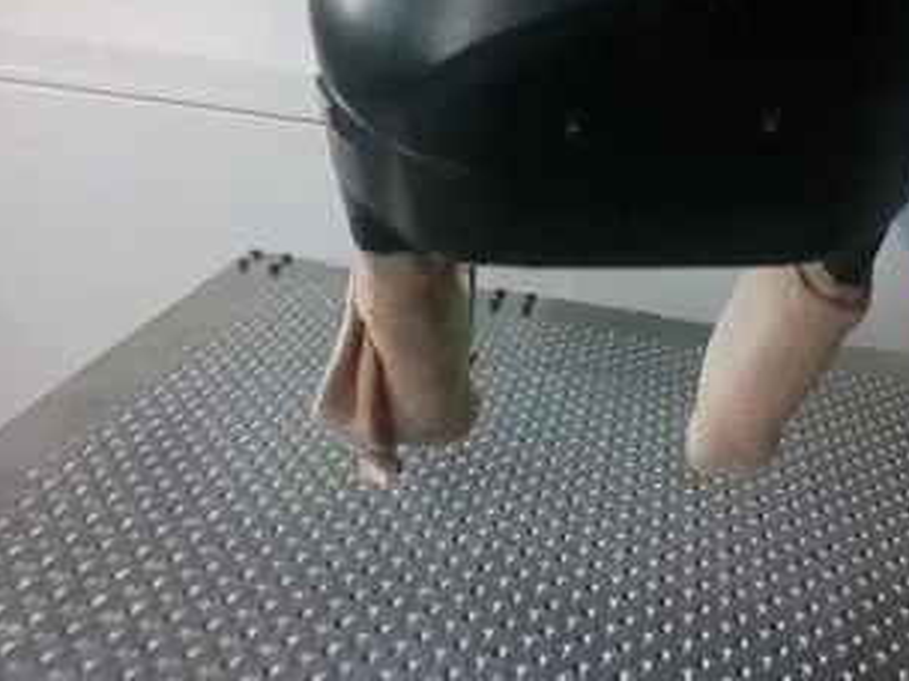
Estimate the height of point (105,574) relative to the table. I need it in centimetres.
0.0 cm
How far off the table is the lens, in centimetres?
34.3 cm
